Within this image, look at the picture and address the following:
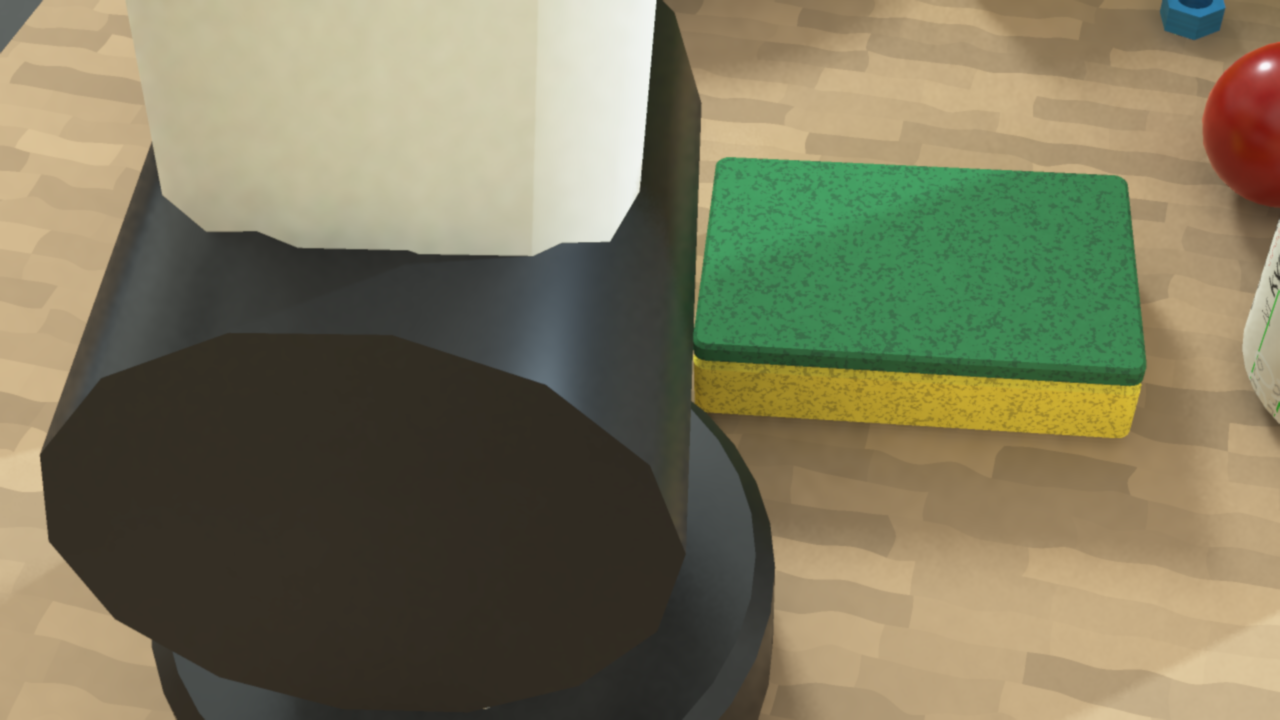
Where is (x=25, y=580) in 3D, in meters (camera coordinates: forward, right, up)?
(0.393, -0.140, -0.050)

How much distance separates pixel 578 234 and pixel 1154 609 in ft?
0.615

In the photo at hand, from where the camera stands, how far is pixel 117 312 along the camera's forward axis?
247 millimetres

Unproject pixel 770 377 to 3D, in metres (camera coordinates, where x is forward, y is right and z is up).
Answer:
(0.404, 0.030, -0.004)

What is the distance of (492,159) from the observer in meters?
0.229

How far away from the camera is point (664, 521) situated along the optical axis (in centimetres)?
25.3

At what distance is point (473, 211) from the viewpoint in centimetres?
23.5

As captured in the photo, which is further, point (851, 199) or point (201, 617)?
point (851, 199)

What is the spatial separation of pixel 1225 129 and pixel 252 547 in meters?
0.286

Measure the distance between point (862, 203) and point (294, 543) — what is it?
8.26 inches

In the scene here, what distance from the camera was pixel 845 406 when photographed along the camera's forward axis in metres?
0.409

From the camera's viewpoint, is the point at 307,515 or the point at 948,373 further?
the point at 948,373

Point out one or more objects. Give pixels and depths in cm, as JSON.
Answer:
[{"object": "nut", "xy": [1192, 17], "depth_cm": 50.2}]

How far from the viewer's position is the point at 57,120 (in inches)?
19.82

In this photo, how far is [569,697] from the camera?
1.072 feet

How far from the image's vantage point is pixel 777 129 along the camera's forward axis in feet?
1.600

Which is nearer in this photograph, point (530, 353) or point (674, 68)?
point (530, 353)

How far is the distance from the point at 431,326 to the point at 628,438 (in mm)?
33
